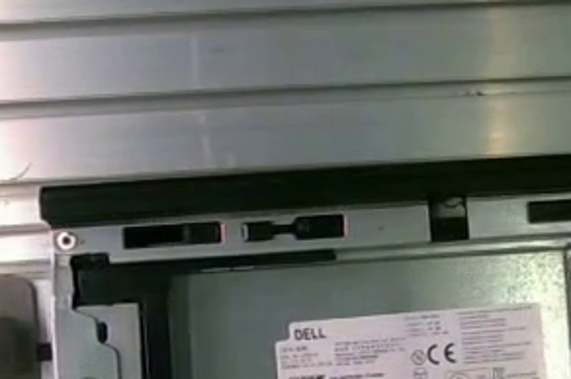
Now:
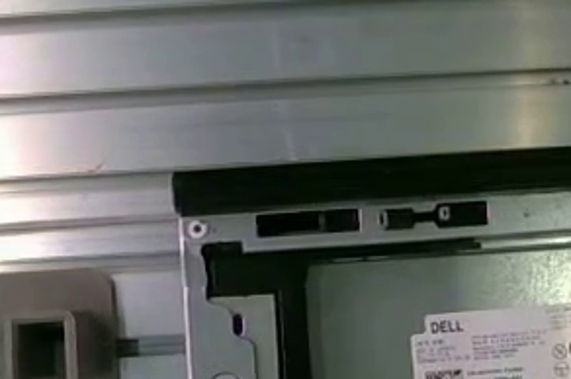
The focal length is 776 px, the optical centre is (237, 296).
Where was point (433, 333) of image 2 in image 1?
[297, 340]
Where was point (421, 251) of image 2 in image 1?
[284, 261]
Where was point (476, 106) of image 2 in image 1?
[390, 117]
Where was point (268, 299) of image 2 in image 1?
[132, 308]
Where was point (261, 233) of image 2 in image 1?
[127, 245]
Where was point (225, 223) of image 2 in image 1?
[94, 235]
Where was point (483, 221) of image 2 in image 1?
[340, 234]
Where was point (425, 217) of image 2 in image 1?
[284, 230]
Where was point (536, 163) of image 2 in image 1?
[391, 178]
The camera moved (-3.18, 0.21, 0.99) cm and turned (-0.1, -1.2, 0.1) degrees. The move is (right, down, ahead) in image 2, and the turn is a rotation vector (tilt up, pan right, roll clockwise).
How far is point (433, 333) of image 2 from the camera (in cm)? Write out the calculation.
In image 1: (297, 340)
Lens distortion: small
With the camera's turn undone = (297, 340) rotated by (0.1, 1.2, -0.1) degrees = (313, 339)
Disparity in x = 313 - 433 = -120 px
Pixels from centre = 313 - 237 = 76 px
Depth = (focal length * move right - pixels from centre * move ahead) / disparity = (776 * (-3.18) - 76 * 0.99) / (-120) = (-2467.68 - 75.24) / (-120) = -2542.92 / (-120) = 21.2 cm
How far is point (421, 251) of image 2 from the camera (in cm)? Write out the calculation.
In image 1: (284, 261)
Lens distortion: small
With the camera's turn undone = (284, 261) rotated by (0.1, 1.2, -0.1) degrees = (300, 259)
Disparity in x = 300 - 421 = -121 px
Pixels from centre = 300 - 237 = 63 px
Depth = (focal length * move right - pixels from centre * move ahead) / disparity = (776 * (-3.18) - 63 * 0.99) / (-121) = (-2467.68 - 62.37) / (-121) = -2530.05 / (-121) = 20.9 cm
